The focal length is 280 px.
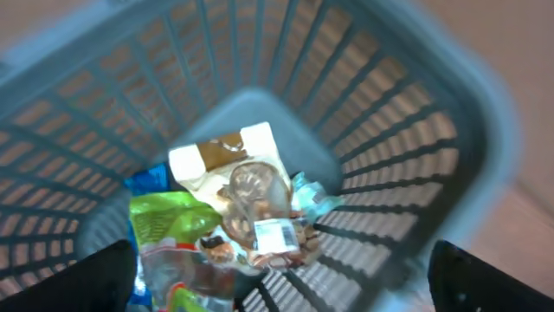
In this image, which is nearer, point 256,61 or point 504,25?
point 256,61

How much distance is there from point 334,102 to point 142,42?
213mm

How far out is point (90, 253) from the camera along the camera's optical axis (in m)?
0.371

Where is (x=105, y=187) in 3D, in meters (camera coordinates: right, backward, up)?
(-0.222, -0.358, -0.039)

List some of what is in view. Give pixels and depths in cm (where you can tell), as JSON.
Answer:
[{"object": "white-and-brown carton", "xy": [221, 156], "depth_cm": 41.3}, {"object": "white label", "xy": [275, 234], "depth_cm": 32.9}, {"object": "clear packet", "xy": [255, 195]}, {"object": "green bag", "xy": [169, 220], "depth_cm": 35.6}]

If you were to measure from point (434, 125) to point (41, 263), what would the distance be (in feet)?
1.401

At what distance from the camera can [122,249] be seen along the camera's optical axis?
87 mm

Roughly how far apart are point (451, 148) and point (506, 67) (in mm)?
302

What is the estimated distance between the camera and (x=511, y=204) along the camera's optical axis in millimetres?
507

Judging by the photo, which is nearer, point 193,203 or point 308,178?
point 193,203

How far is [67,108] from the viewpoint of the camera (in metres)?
0.228

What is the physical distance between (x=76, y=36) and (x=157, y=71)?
0.086 metres

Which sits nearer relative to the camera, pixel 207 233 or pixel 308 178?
pixel 207 233

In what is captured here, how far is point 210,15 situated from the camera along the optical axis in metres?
0.272

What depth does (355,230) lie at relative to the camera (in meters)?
0.275

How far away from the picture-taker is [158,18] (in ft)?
0.752

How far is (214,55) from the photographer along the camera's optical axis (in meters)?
0.328

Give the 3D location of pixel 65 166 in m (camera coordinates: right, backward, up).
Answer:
(-0.210, -0.275, -0.009)
